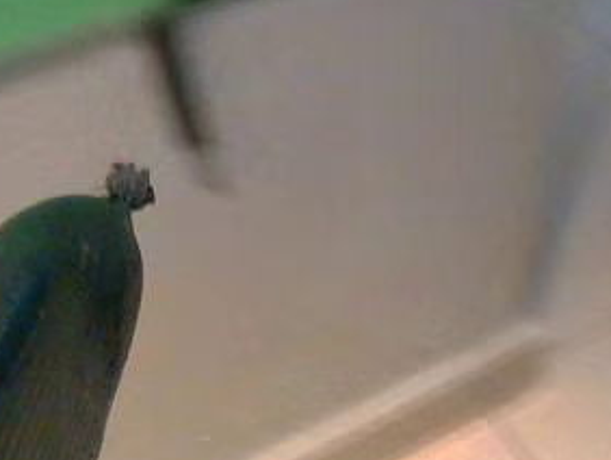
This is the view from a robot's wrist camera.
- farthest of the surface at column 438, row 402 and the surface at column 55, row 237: The surface at column 438, row 402
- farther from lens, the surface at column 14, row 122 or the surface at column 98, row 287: The surface at column 14, row 122
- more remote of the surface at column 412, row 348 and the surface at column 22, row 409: The surface at column 412, row 348
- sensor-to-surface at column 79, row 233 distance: 3.4 inches
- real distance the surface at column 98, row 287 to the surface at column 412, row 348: 28.7 inches
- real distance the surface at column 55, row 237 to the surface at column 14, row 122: 15.8 inches
